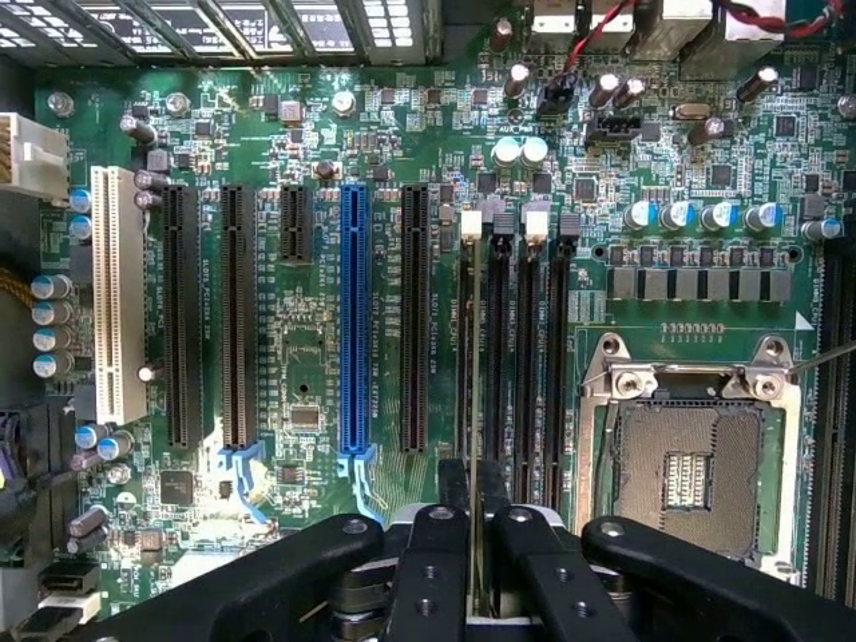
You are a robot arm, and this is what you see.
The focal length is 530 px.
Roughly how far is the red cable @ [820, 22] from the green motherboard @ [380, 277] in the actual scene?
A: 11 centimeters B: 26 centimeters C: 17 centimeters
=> C
